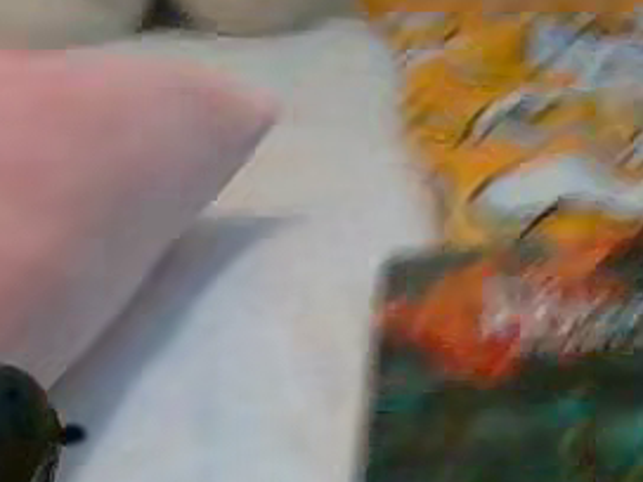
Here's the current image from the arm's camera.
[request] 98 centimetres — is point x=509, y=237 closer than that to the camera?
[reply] yep
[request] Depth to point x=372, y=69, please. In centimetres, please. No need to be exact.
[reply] roughly 108 centimetres
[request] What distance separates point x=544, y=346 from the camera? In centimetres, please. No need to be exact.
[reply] roughly 44 centimetres
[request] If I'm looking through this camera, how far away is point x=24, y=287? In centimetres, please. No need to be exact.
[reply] roughly 35 centimetres
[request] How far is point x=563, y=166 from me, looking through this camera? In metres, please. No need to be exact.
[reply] roughly 0.68 metres
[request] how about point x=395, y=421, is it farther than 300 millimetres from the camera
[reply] yep
